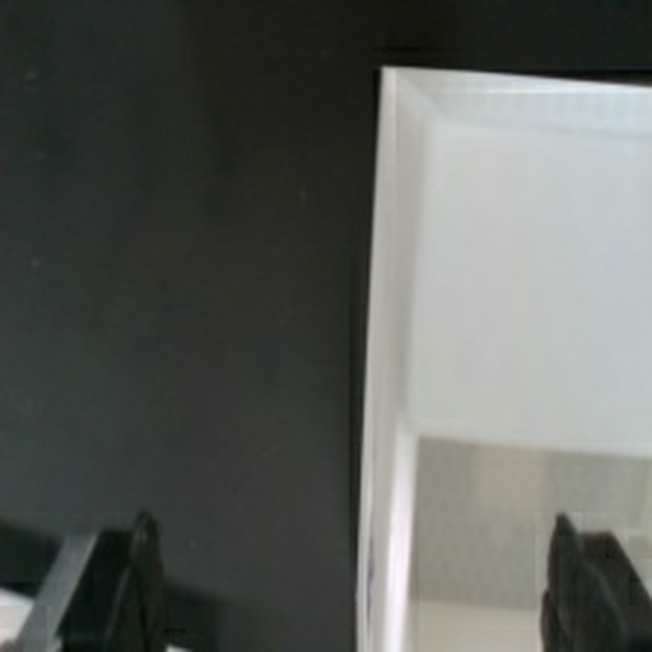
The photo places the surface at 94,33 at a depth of 16.1cm.
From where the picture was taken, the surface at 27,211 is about 17.3cm away.
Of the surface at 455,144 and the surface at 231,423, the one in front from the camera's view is the surface at 455,144.
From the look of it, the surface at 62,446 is 19.2cm from the camera.
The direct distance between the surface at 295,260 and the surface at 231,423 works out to 4.7cm.
